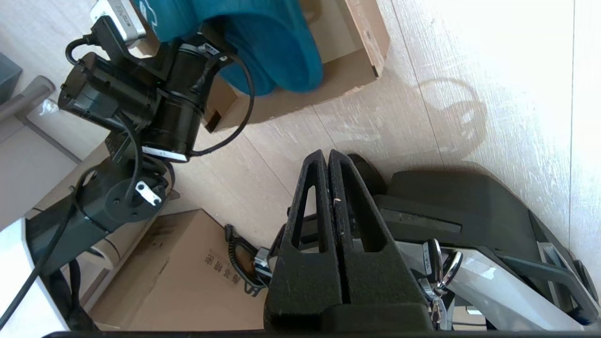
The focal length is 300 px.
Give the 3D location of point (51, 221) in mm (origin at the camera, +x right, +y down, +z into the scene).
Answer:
(-271, 56, 328)

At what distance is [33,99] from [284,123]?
2.449 feet

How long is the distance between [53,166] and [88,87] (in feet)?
3.568

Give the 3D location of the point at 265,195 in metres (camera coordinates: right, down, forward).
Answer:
(-0.105, 0.074, 0.905)

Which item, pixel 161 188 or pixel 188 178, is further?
pixel 188 178

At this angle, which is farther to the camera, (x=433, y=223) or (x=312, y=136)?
(x=312, y=136)

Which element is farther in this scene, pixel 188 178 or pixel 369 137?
pixel 188 178

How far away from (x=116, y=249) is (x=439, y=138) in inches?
32.87

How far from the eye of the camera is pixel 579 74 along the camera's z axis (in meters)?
0.416

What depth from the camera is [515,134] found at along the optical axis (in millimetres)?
512

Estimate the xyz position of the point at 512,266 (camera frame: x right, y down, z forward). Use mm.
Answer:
(310, 140, 434)

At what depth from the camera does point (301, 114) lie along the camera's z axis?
2.089ft

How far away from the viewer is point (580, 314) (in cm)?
47.8

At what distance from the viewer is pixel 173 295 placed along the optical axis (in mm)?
953

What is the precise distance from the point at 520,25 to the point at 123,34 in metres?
0.487

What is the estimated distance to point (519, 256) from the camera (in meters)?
0.438

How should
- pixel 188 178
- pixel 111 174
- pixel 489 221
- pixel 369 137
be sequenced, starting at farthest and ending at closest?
pixel 188 178
pixel 369 137
pixel 489 221
pixel 111 174

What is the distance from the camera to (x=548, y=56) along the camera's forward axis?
412 millimetres

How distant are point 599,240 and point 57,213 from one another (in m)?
0.944

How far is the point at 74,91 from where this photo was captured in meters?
0.277

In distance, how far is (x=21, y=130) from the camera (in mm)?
1030

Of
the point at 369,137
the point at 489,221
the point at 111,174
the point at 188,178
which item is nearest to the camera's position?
the point at 111,174

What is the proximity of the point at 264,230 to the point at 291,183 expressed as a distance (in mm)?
334
